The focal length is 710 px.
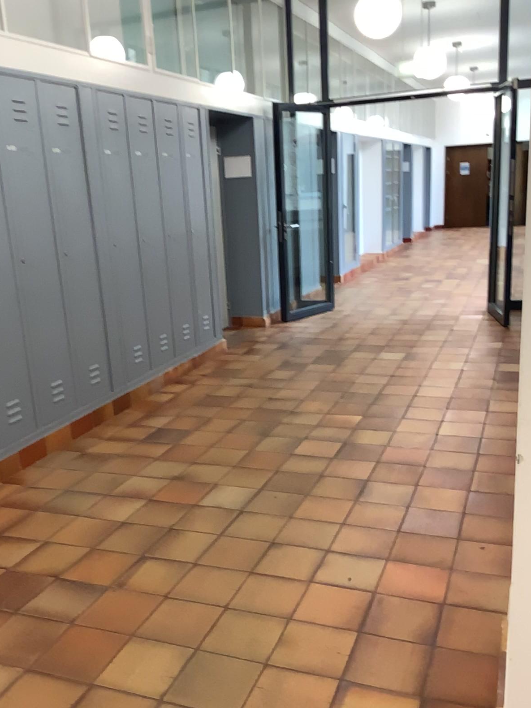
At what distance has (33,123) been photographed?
4113mm

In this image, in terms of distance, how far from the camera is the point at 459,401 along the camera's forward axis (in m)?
4.72

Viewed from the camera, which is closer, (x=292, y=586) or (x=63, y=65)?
(x=292, y=586)

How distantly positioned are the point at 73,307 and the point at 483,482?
2682 mm

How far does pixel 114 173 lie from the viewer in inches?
192

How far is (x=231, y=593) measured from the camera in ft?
8.79

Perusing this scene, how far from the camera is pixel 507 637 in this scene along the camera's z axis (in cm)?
168

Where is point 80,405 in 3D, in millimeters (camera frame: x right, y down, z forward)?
(-1220, 338, 4671)

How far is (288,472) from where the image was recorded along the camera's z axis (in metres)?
3.80

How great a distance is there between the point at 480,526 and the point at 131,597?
1525mm

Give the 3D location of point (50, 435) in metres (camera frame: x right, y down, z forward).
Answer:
(-1.34, 0.51, 4.40)

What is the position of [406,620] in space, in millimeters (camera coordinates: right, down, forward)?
(489, 925, 2474)

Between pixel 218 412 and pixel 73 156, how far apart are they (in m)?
1.89

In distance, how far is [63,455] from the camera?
4.16m

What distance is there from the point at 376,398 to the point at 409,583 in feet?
7.51

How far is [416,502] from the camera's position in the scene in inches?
133

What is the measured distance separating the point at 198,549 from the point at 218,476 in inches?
31.0

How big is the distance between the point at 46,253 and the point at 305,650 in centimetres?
288

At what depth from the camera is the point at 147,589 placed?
2.73 metres
